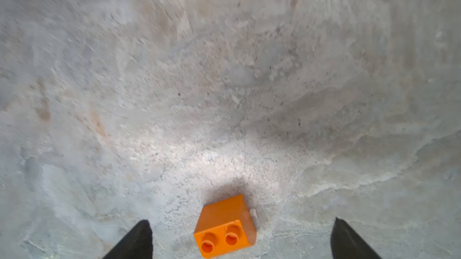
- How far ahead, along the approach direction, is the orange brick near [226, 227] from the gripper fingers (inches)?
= 1.3
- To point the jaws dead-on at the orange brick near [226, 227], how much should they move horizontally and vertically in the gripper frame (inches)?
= 0.3 to the left; 1.7 down
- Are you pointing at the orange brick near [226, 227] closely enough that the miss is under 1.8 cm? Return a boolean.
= false
